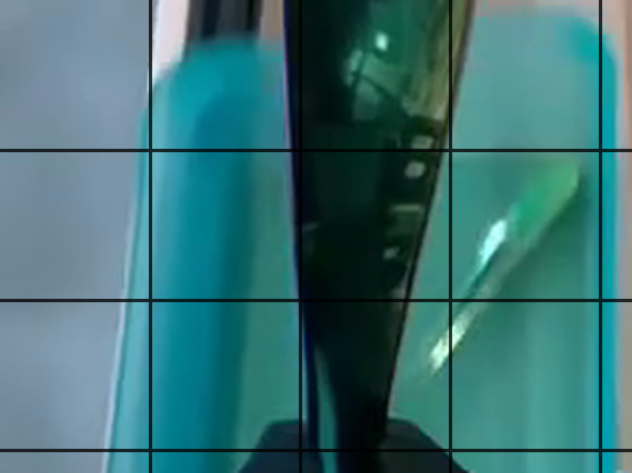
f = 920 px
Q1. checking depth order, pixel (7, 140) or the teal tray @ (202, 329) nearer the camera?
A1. teal tray @ (202, 329)

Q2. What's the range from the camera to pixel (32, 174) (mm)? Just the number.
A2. 1585

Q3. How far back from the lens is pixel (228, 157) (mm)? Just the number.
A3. 285

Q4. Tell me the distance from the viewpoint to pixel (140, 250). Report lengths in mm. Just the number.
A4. 258

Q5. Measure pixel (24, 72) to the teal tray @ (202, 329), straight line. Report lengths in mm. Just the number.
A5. 1502

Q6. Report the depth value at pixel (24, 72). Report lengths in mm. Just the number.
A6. 1660

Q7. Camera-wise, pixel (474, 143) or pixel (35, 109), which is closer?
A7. pixel (474, 143)

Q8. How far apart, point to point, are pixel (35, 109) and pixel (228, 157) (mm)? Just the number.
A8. 1437

